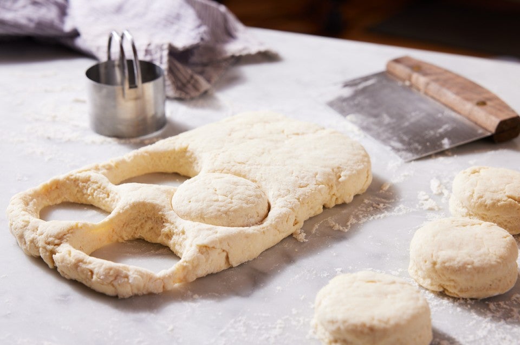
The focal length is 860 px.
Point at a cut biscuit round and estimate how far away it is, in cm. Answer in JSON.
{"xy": [220, 200], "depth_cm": 55.2}
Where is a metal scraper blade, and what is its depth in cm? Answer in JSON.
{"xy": [402, 117], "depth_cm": 71.1}
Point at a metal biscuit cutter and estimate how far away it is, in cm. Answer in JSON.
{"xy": [125, 94], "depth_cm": 66.5}
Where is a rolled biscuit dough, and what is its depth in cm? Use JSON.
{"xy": [223, 201], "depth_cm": 55.2}
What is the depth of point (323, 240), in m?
0.571
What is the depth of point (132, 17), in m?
0.833
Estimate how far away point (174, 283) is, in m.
0.520
